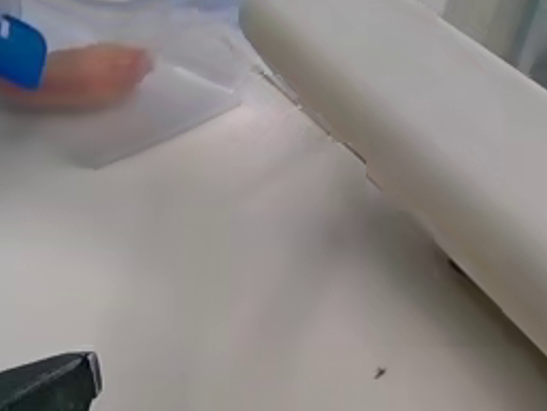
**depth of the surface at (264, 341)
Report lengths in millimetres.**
Around 250 mm.

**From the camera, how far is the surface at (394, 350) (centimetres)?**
Roughly 25.7 cm from the viewpoint.

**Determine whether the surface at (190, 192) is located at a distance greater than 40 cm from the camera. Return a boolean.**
False

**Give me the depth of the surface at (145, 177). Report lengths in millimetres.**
About 332 mm.

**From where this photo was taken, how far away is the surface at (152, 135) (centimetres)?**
I'd estimate 36.6 cm.

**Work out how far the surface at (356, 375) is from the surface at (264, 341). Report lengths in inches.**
roughly 1.2 in

